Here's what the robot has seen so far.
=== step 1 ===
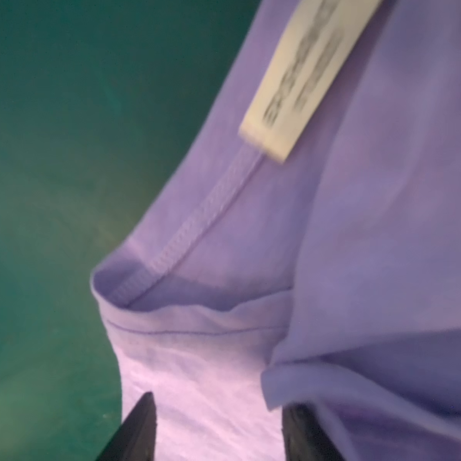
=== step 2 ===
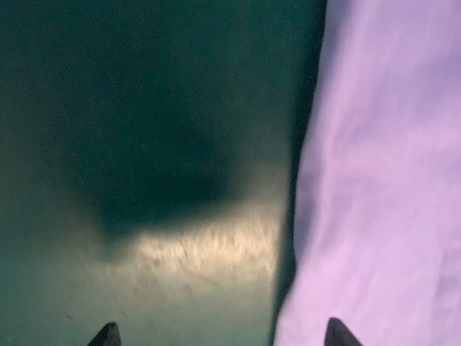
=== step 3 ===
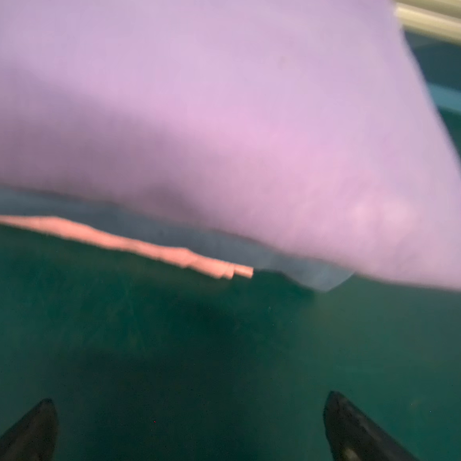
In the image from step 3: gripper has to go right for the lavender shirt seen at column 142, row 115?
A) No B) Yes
A
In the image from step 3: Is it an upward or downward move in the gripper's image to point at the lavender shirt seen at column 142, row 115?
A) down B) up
B
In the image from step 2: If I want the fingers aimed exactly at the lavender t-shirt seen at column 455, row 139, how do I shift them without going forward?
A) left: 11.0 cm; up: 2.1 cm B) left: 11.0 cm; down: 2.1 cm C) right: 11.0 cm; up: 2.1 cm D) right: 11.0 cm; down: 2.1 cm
C
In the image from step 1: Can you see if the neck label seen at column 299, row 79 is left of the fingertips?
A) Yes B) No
B
